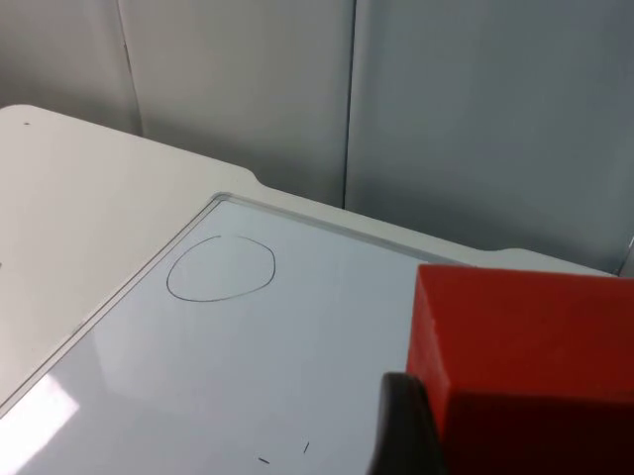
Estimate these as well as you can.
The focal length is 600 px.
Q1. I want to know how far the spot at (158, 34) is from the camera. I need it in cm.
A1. around 92.6 centimeters

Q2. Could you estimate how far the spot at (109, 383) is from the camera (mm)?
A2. around 619 millimeters

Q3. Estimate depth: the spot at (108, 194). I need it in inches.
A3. around 34.6 inches

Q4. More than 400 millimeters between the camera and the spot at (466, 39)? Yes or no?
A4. yes

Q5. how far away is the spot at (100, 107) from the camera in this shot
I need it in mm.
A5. around 1091 millimeters

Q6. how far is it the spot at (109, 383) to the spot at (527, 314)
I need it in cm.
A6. around 58.2 centimeters

